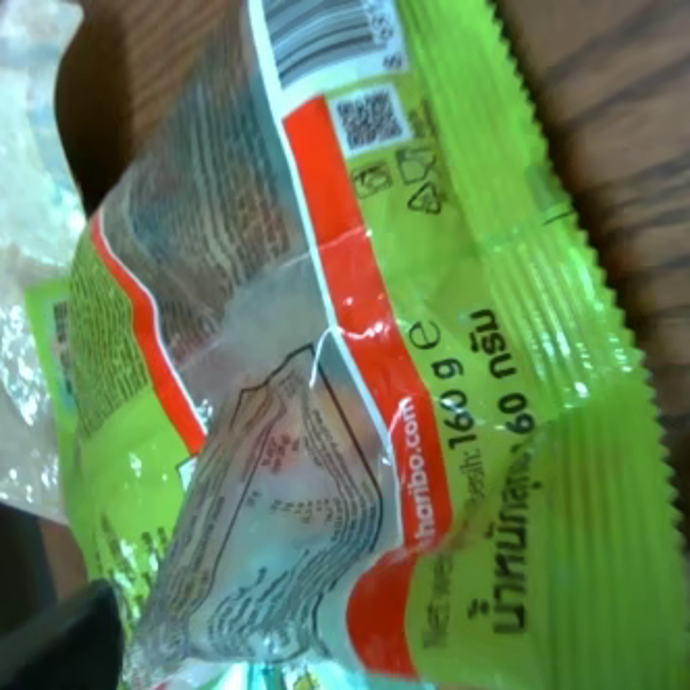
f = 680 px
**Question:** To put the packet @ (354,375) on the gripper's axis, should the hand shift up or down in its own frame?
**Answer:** Move the gripper up.

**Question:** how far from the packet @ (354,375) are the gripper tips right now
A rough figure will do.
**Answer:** 3 centimetres in a straight line.

